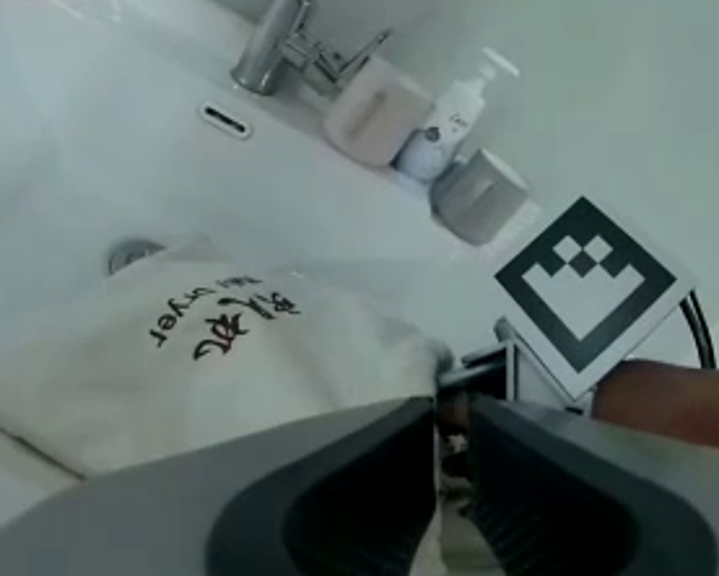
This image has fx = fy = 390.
Input: From the camera's point of view, is the spot at pixel (157, 115) or the spot at pixel (447, 221) farther away?
Output: The spot at pixel (447, 221)
Input: Estimate how far from the lens the spot at pixel (567, 45) is. [inches]
Output: 18.7 inches
Input: What is the direct line distance between the spot at pixel (419, 151) and the spot at pixel (224, 227)? [inches]
Output: 8.8 inches
Input: I'd like the distance from the camera to the spot at pixel (224, 227). [inches]
Output: 16.0 inches
Input: Next, the distance between the spot at pixel (567, 45) and the spot at pixel (131, 144). [inches]
Output: 24.0 inches
Input: Could you check if the spot at pixel (634, 154) is closer to the camera than 12 inches? (Y/N)
Output: N
Input: Depth estimate for the spot at pixel (419, 151), please. [inches]
Output: 16.0 inches
Input: Let me know the depth of the spot at pixel (131, 144). [inches]
Output: 14.1 inches
